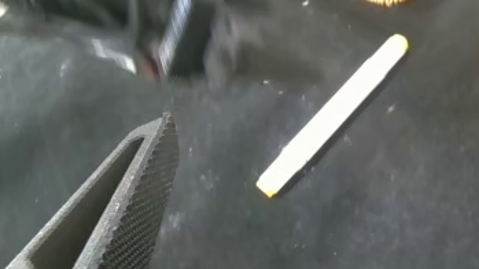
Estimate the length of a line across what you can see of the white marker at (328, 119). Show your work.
Actual size ≈ 15.5 cm
Endpoints: (262, 191), (404, 38)
Size in the image = √((404 - 262)² + (191 - 38)²) = 209 px
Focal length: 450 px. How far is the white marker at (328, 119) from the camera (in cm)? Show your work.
Distance = focal length × actual size / size in the image = 450 × 15.5 / 209 = 33.4 cm
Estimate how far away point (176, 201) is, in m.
0.353
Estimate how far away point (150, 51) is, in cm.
22.8
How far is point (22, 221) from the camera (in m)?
0.412
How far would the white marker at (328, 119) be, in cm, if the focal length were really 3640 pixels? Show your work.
Distance = focal length × actual size / size in the image = 3640 × 15.5 / 209 = 270.0 cm
